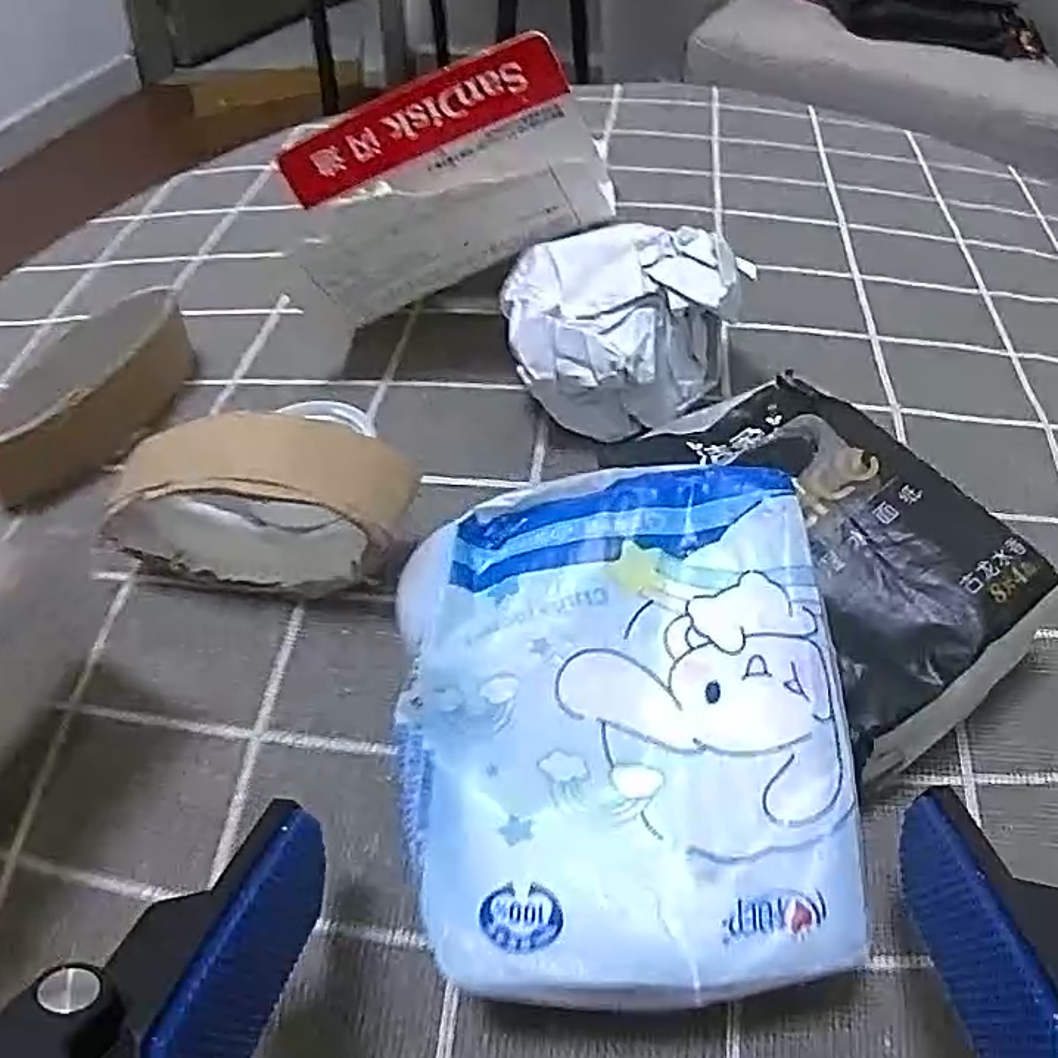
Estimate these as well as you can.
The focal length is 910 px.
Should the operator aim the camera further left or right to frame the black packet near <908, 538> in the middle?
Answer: Right
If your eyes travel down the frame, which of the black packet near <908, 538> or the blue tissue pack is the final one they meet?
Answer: The blue tissue pack
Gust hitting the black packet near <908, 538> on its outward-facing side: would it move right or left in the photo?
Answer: Left
